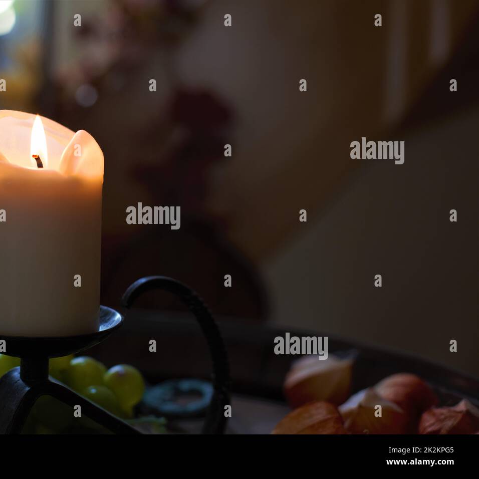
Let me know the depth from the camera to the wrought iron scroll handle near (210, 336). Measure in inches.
approx. 20.5 in
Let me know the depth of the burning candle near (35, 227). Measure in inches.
approx. 17.2 in
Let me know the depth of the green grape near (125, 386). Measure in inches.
approx. 22.0 in
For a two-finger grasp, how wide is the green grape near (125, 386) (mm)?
approx. 21 mm
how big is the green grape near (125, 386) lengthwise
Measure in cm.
approx. 3.3 cm
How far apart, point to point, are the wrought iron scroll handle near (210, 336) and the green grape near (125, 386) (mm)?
approx. 72 mm
